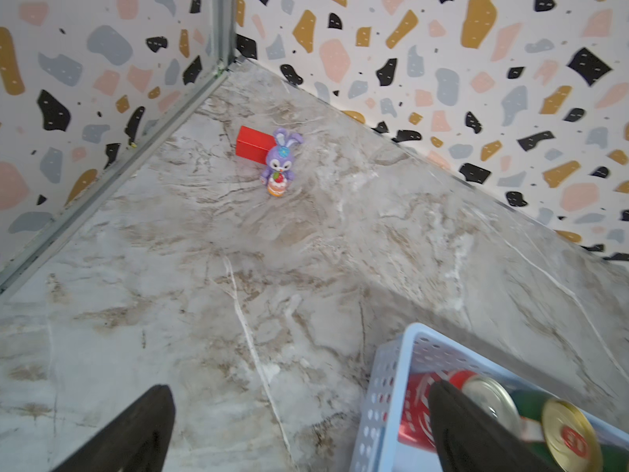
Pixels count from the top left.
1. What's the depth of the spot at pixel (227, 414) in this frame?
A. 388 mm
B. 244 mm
B.
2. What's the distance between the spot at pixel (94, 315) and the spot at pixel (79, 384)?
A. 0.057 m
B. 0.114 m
A.
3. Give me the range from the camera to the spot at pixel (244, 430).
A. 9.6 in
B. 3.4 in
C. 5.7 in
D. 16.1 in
A.
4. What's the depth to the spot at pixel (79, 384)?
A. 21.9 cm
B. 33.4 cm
A.
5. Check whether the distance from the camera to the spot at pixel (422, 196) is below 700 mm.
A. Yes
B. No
A.
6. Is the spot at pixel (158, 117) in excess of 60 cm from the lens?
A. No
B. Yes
A.
